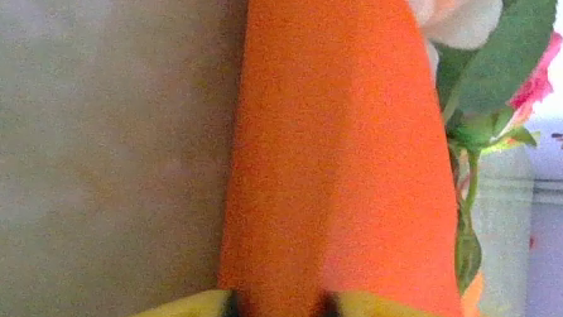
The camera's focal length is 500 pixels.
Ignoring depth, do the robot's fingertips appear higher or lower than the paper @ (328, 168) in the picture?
lower
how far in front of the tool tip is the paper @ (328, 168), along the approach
0.5 inches
